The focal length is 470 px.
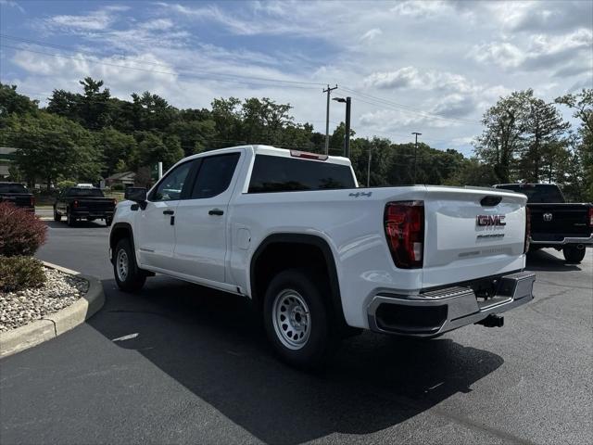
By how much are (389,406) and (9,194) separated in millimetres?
20688

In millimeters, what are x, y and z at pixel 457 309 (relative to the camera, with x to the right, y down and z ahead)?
(1153, 621, 3340)

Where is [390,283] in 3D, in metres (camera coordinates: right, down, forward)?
(0.66, 0.42, 3.26)

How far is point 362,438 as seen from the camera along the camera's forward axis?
2.99 m

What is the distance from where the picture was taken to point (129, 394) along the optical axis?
11.6ft

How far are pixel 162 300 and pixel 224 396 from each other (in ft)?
11.0

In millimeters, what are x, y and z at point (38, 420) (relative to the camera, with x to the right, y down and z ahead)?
(-1747, 1339, 3152)

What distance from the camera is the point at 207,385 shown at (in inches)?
147

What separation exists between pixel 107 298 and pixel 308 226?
4053 millimetres

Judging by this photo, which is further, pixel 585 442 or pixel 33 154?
pixel 33 154

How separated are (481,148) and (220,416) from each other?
51.5 metres

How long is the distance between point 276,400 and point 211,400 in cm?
48

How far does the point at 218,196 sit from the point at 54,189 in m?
52.8

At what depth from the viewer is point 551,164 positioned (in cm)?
4284

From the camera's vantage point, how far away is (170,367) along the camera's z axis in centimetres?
408

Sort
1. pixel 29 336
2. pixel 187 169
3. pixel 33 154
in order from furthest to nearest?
pixel 33 154, pixel 187 169, pixel 29 336

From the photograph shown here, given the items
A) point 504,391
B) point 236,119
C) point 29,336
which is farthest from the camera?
point 236,119

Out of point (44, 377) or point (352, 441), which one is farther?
point (44, 377)

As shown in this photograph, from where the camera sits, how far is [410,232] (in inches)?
126

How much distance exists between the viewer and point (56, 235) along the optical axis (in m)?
15.9

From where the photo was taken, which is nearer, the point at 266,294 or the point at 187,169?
the point at 266,294

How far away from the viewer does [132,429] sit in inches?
120

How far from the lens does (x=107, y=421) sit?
3.14 meters
